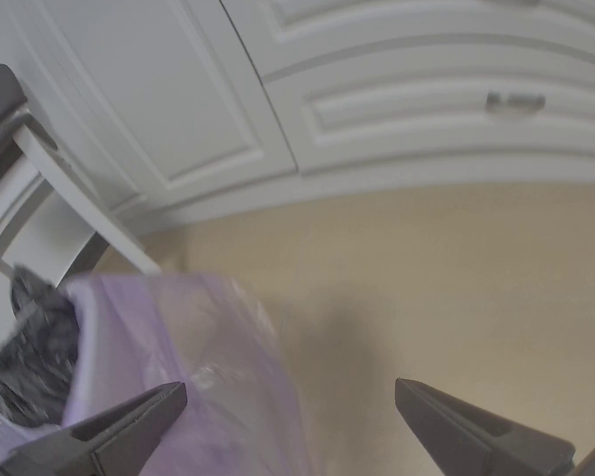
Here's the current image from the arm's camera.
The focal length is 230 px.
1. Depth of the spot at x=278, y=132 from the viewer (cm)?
40
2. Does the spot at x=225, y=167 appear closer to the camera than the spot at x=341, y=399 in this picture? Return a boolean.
false
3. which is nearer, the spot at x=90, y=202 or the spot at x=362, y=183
spot at x=90, y=202
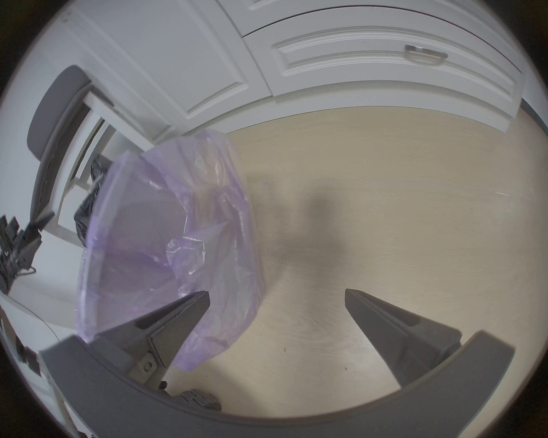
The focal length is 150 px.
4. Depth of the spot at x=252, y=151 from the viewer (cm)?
41
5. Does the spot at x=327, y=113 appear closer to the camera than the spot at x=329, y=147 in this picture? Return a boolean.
false
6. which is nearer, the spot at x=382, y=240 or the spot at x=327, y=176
spot at x=382, y=240
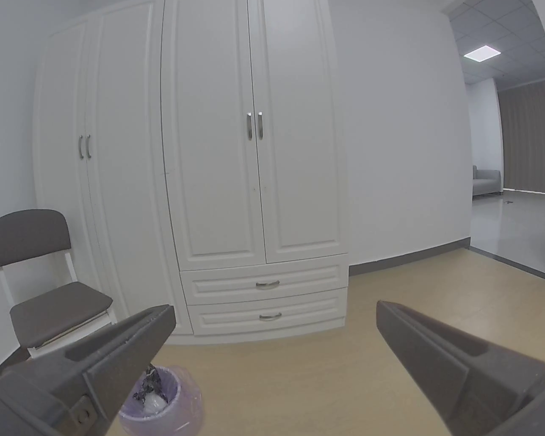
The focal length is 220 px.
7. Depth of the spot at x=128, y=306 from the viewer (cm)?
97
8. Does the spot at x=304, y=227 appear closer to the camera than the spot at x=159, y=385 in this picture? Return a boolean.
false
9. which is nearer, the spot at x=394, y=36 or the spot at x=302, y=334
spot at x=302, y=334
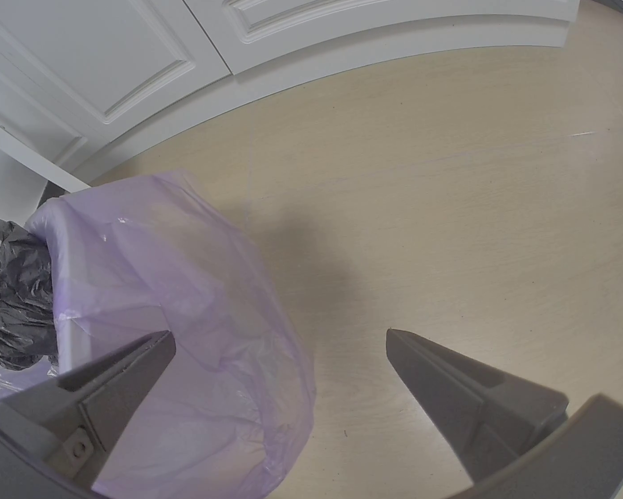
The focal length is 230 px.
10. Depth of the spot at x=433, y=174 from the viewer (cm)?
28
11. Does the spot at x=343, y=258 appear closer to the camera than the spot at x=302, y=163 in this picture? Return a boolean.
true
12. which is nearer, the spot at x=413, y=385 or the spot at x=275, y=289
spot at x=413, y=385
